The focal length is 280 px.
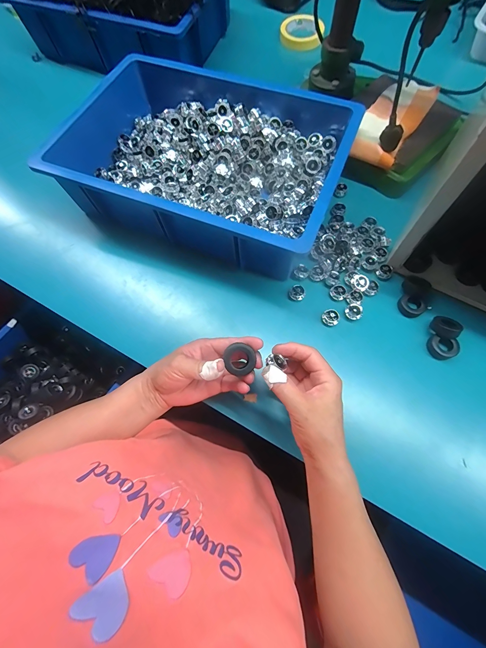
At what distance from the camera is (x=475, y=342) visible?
426mm

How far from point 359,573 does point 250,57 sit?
1.039m

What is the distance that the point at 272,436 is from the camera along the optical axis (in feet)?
1.236

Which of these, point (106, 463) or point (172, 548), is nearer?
point (172, 548)

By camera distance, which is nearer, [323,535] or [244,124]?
[323,535]

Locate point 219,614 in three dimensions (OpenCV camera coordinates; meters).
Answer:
(-0.016, 0.193, 0.186)

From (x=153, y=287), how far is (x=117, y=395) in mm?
189

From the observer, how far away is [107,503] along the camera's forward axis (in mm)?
217

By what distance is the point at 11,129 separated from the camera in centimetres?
91.8

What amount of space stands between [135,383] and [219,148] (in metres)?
0.419

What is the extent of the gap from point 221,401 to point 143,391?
109mm

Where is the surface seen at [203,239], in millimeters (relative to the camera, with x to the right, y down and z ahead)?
(-60, -130, 429)

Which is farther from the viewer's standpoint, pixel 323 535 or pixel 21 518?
pixel 323 535

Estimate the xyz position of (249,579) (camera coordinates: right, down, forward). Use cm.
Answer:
(0.5, 19.7, 21.7)

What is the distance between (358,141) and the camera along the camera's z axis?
0.497 metres

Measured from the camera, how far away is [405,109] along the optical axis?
20.81 inches

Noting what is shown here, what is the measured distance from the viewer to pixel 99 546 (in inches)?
7.43

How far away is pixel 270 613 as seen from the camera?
208mm

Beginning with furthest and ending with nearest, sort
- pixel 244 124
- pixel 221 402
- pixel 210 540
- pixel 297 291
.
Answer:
pixel 244 124, pixel 297 291, pixel 221 402, pixel 210 540

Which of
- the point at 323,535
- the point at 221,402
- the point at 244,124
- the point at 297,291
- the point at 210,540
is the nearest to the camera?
the point at 210,540

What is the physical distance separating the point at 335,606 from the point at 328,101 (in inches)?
27.40

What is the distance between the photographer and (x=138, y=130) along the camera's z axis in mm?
566

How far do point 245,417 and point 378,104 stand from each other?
24.29 inches
